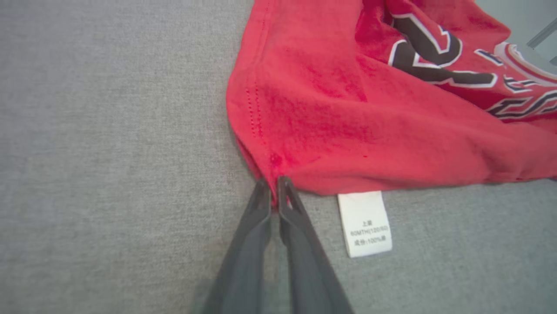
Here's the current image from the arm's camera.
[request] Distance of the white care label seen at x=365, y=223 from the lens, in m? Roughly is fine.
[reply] 0.11m
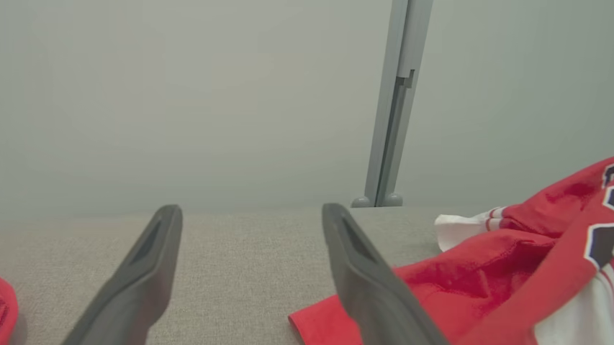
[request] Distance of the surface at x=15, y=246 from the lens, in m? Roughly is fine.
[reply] 0.33m
